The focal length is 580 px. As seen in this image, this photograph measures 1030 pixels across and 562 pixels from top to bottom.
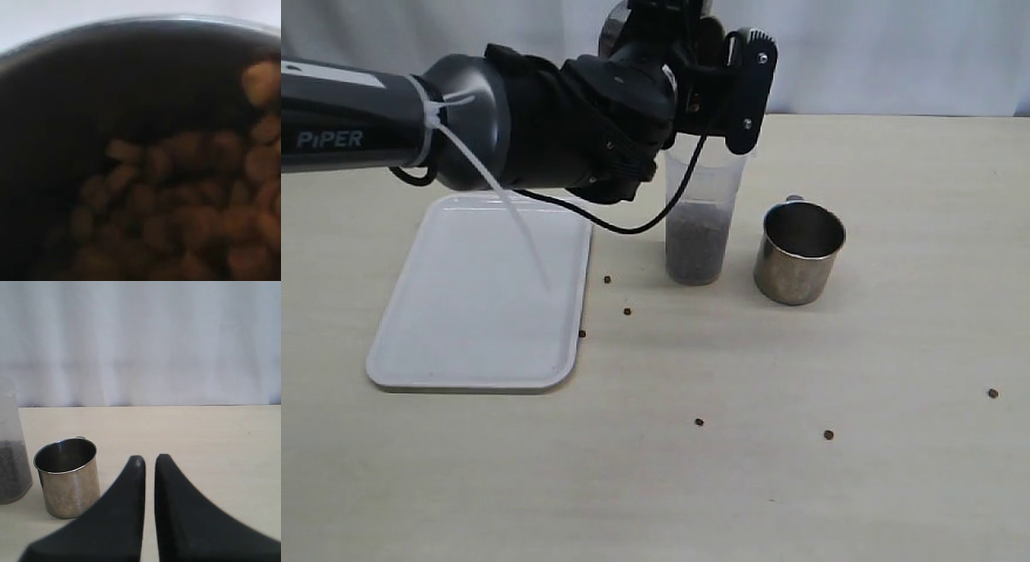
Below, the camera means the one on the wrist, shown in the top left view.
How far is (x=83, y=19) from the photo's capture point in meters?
0.368

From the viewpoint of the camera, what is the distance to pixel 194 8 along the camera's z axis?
0.388 metres

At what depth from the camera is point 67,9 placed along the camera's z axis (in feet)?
1.192

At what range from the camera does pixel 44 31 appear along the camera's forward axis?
1.190 feet
